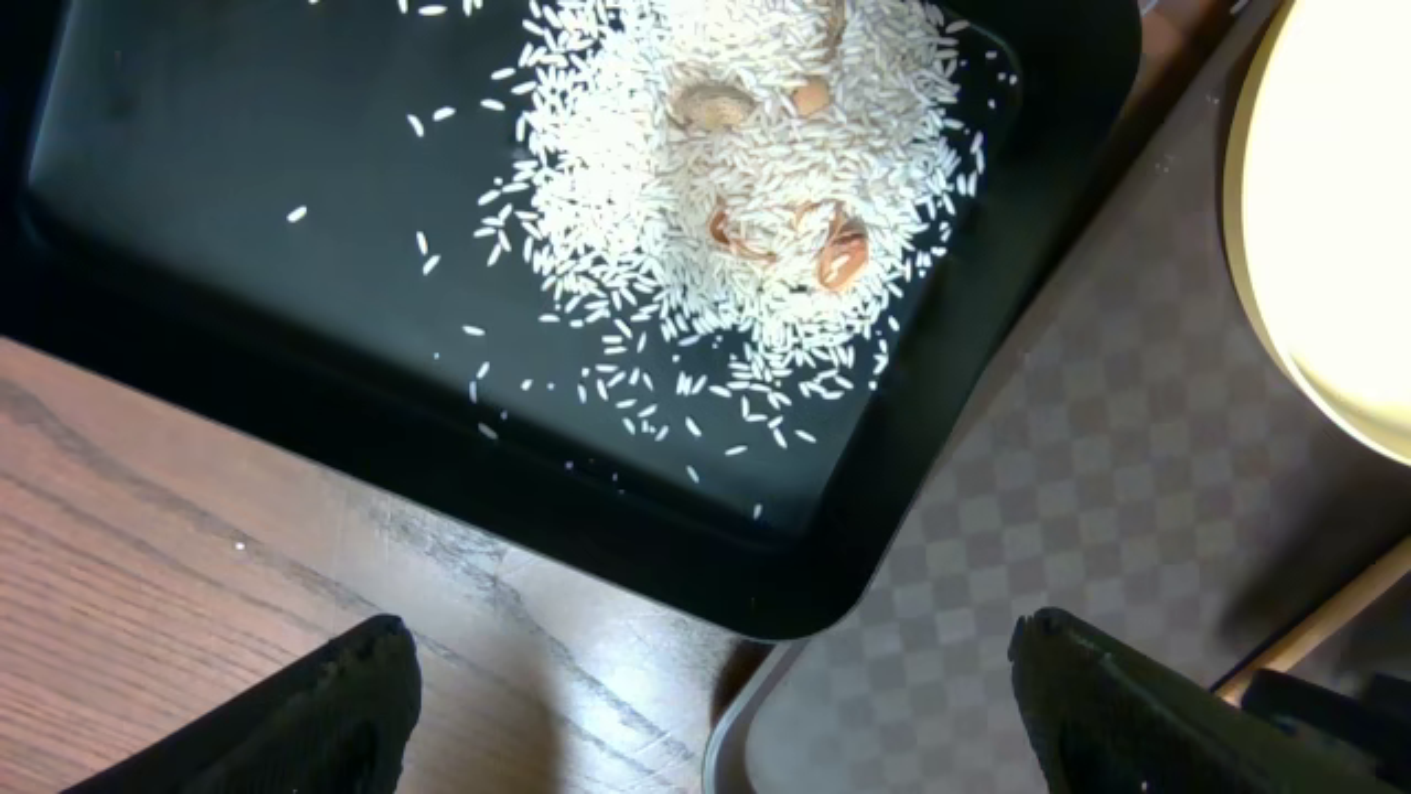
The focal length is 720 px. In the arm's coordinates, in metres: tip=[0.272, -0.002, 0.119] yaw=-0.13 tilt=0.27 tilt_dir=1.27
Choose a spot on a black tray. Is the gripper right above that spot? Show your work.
Black tray: at (267, 320)
Going straight down, the gripper lands at: (689, 432)
Gap right in the picture ~ -0.123 m
Gap up in the picture ~ 0.034 m
Picture right, in the arm's axes = (cos(yaw), sin(yaw)) = (cos(-0.13), sin(-0.13)) = (0.992, -0.130)
Picture up, in the arm's axes = (-sin(yaw), cos(yaw)) = (0.130, 0.992)
Move = gap right * picture right + gap up * picture up = -0.123 * (0.992, -0.130) + 0.034 * (0.130, 0.992) = (-0.118, 0.050) m
Target = tip + move = (0.272, -0.002) + (-0.118, 0.050) = (0.154, 0.048) m
Length of the move = sqrt((-0.118)**2 + 0.050**2) = 0.128 m
Lined up (within 0.02 m)? 0.128 >= 0.02, so no
